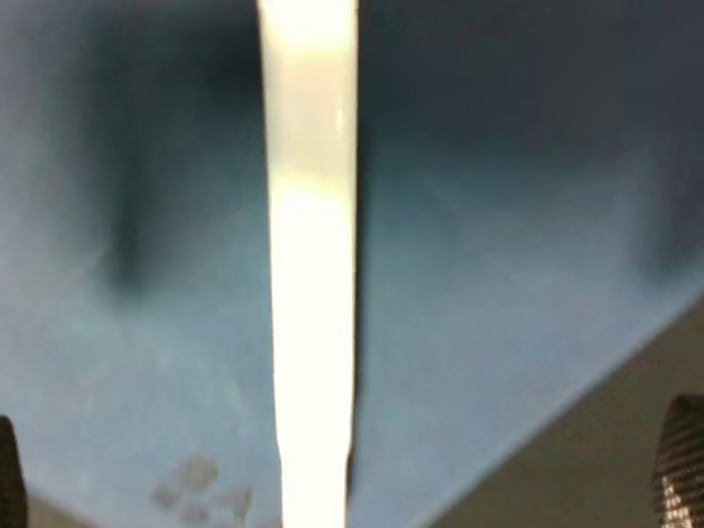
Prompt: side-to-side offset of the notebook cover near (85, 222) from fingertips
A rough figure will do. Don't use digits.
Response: left forty-six millimetres

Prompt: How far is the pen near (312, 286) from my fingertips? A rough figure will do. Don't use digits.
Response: thirty-six millimetres

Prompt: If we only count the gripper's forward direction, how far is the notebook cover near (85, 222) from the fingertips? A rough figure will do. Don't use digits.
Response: forty millimetres

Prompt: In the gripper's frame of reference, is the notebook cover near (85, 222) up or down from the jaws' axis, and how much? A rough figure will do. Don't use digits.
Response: up twenty-seven millimetres

